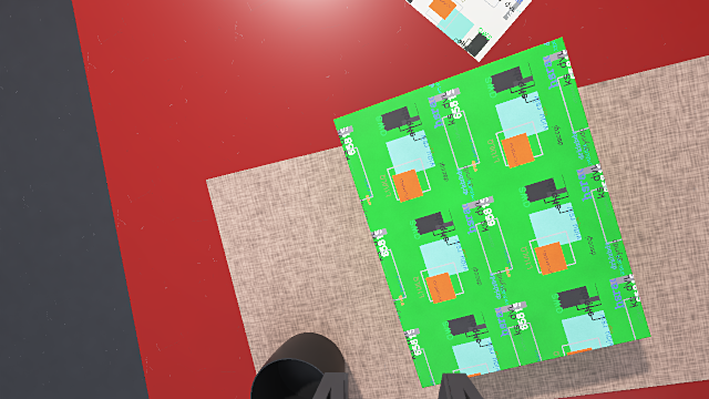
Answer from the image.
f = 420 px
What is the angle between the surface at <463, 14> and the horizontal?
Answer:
0 degrees
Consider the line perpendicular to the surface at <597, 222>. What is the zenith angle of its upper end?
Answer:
0 degrees
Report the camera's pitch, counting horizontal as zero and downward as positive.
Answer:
79 degrees
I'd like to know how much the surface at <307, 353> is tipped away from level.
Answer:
89 degrees
